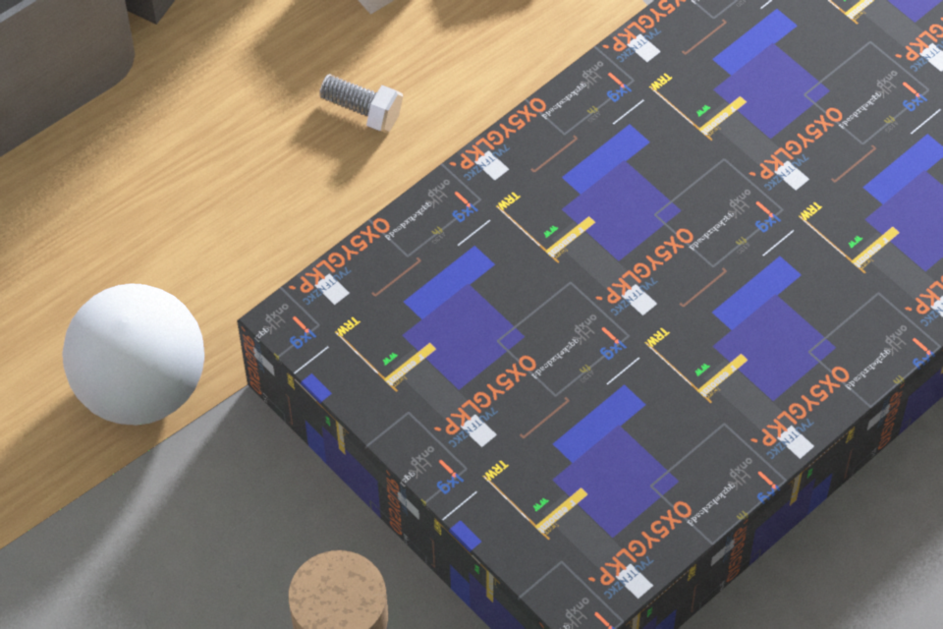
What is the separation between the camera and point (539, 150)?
3.745 ft

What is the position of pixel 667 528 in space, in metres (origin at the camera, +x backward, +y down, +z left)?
(-1.055, 0.081, -0.075)

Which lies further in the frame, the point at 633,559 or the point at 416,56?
the point at 416,56

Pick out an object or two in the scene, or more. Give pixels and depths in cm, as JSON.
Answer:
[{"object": "ball", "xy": [133, 354], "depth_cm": 109.6}]

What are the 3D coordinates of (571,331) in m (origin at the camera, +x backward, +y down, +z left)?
(-1.098, 0.007, -0.040)

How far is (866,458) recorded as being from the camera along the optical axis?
112.3 centimetres

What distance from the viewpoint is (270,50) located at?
1.235m

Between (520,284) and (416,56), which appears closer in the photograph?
(520,284)

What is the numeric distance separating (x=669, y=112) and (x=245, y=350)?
0.663ft

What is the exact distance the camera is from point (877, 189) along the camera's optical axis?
44.51 inches

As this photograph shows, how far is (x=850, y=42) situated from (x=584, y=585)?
0.276m

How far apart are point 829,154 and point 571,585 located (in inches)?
8.75

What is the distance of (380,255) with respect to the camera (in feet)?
3.664

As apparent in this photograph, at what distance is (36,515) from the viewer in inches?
44.12

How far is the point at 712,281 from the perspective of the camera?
3.639 feet

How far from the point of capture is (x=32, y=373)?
1154 millimetres

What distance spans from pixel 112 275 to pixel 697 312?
0.835ft

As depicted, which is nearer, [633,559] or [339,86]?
[633,559]
